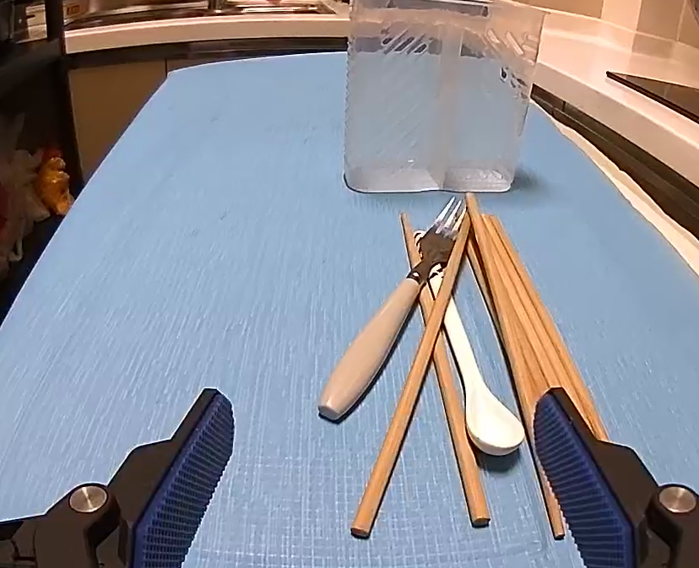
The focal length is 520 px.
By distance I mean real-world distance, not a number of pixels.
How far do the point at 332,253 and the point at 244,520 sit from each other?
0.186 m

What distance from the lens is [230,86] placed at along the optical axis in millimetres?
648

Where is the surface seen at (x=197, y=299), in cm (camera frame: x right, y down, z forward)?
(-8.5, 0.9, 28.1)

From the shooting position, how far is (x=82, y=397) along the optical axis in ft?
0.710

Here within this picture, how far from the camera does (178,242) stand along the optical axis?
1.076ft

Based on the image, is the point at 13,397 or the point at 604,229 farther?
the point at 604,229

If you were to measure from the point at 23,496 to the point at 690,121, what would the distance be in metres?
0.693

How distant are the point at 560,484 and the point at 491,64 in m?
0.336

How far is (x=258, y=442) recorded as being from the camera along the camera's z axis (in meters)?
0.206

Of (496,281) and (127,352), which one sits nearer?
(127,352)

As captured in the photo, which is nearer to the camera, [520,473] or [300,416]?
[520,473]

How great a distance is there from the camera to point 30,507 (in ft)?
0.541

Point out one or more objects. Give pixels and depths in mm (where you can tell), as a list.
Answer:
- blue-clothed bench (215, 235): 337 mm
- clear two-compartment plastic holder (437, 100)

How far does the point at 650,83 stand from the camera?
25.12 inches

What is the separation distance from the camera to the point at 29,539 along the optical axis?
2.64 inches

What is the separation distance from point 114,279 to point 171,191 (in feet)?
0.393

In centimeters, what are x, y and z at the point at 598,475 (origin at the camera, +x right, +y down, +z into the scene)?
(4.3, 3.4, 8.0)

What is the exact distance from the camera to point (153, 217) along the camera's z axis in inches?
14.00
